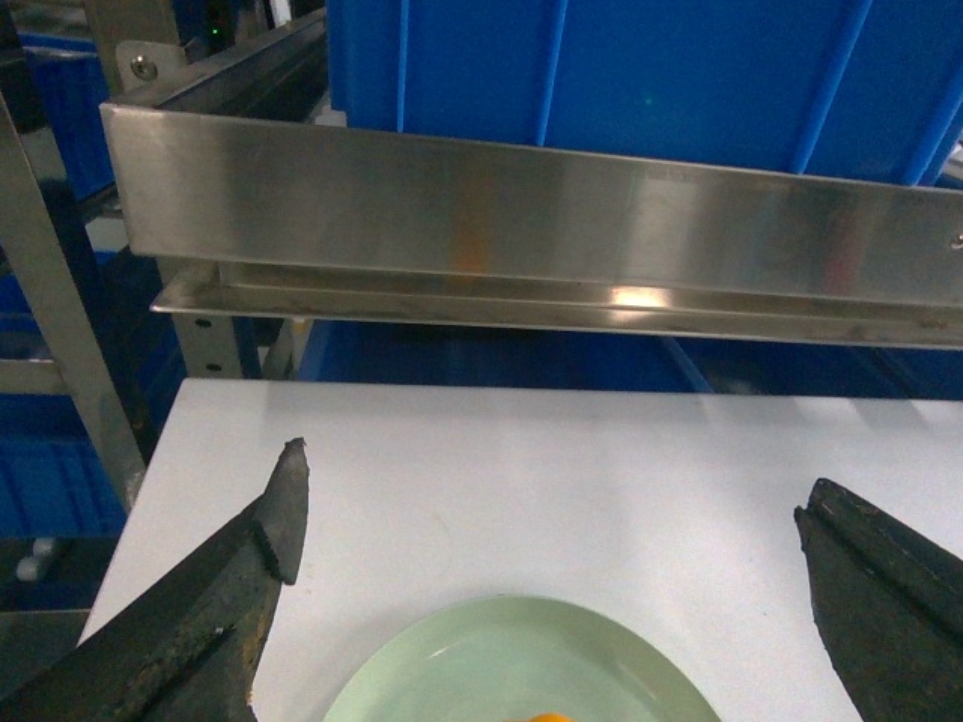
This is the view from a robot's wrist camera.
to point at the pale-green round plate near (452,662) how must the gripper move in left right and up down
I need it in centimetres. left 2.8 centimetres, down 18.4 centimetres
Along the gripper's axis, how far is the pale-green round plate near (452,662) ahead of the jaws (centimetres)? 9.7 centimetres
